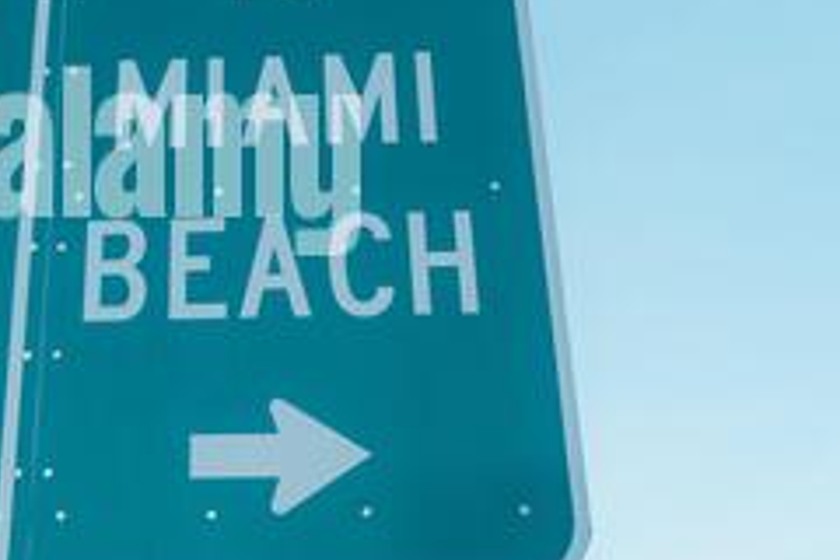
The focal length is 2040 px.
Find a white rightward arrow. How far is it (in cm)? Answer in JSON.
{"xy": [278, 456], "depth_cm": 377.0}
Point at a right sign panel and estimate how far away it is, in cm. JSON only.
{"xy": [295, 257], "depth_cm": 397.0}
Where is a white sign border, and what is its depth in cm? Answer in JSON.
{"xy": [15, 330], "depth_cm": 394.2}
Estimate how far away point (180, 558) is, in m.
3.694
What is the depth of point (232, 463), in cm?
377.6
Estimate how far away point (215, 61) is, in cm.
427.5
